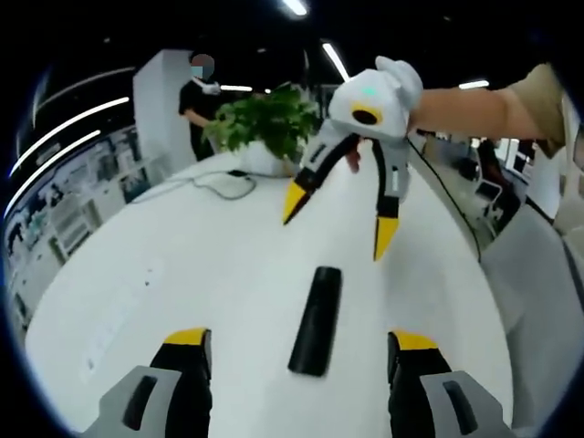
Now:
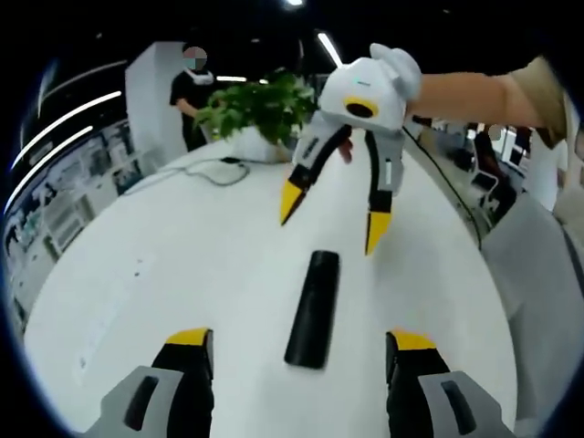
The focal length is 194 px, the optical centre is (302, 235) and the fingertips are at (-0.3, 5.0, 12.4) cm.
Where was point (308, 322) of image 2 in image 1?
[311, 333]
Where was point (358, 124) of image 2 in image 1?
[364, 133]
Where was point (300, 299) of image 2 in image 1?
[304, 311]
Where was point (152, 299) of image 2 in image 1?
[161, 307]
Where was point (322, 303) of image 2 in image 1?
[325, 315]
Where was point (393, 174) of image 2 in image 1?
[400, 181]
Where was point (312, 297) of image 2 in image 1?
[315, 310]
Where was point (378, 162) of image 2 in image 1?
[385, 170]
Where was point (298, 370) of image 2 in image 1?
[301, 378]
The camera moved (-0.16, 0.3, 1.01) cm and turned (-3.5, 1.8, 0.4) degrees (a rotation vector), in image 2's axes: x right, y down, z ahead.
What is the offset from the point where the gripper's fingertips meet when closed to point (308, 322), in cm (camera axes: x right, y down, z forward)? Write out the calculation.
Same point in image 1: (311, 333)
Lens distortion: small
With the camera's turn undone = (311, 333) rotated by (3.5, -1.8, -0.4) degrees = (305, 318)
Parallax in y = 318 − 322 = -4 px, too small to triangulate
Depth ≈ 17.7 cm
Right of the camera ≈ 0.6 cm
Down from the camera ≈ 8.5 cm
Offset = (right, down, depth) − fingertips = (0.6, 8.5, 17.7) − (-0.3, 5.0, 12.4) = (0.9, 3.5, 5.3) cm
Would the fingertips close on that exact spot? no
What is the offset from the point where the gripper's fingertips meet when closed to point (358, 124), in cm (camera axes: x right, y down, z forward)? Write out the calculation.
Same point in image 1: (364, 133)
Lens distortion: too large to triangulate
Depth ≈ 15.8 cm
Right of the camera ≈ 5.3 cm
Down from the camera ≈ -10.7 cm
Offset = (right, down, depth) − fingertips = (5.3, -10.7, 15.8) − (-0.3, 5.0, 12.4) = (5.6, -15.7, 3.4) cm
Would the fingertips close on that exact spot? no
